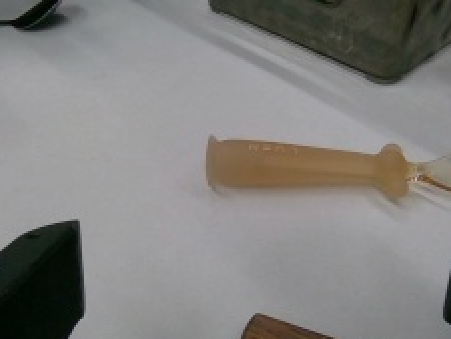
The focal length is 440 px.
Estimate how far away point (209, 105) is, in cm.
22.5
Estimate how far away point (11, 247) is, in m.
0.077
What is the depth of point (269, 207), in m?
0.175
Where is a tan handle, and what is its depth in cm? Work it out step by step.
Pixel: (245, 163)
Edge pixels: (206, 163), (407, 172)
Span in pixels = sqrt((407 - 206)**2 + (172 - 163)**2) = 201 px
True span ~ 7.9 cm
Depth = focal length * true span / span in pixels = 440 * 7.9 / 201 = 17.3 cm
